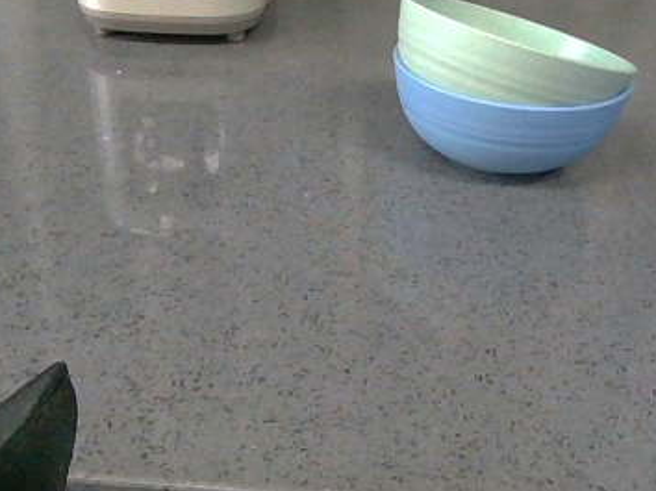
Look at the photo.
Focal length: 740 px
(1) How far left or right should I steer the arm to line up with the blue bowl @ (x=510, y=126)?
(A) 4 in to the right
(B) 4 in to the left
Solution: (A) 4 in to the right
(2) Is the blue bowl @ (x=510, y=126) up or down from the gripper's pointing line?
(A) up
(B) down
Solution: (B) down
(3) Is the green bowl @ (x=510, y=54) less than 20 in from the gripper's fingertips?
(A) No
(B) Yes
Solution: (B) Yes
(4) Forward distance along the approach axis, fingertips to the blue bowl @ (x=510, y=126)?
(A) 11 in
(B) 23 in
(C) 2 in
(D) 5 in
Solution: (A) 11 in
